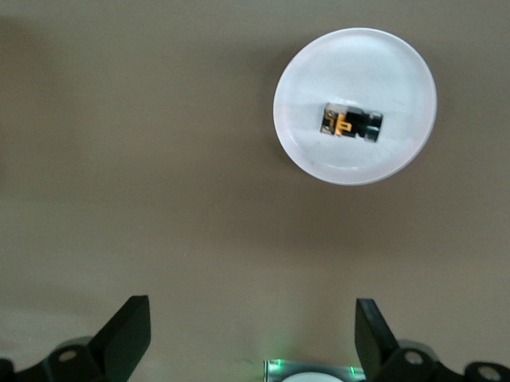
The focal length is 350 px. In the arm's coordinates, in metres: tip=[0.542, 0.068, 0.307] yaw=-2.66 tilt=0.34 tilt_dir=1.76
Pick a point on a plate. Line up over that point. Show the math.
Plate: pixel (403, 145)
Where the gripper would land: (291, 125)
Offset right in the picture ≈ 0.138 m
Offset up in the picture ≈ -0.021 m
Picture right, in the arm's axes = (cos(yaw), sin(yaw)) = (cos(-2.66), sin(-2.66)) = (-0.886, -0.463)
Picture up, in the arm's axes = (-sin(yaw), cos(yaw)) = (0.463, -0.886)
Move = offset right × picture right + offset up × picture up = 0.138 × (-0.886, -0.463) + (-0.021) × (0.463, -0.886) = (-0.132, -0.045) m
Goal = tip + move = (0.542, 0.068) + (-0.132, -0.045) = (0.410, 0.023) m
Distance to move = √((-0.132)² + (-0.045)²) = 0.139 m
Lined up to begin with (within 0.02 m)? 0.139 ≥ 0.02, so no
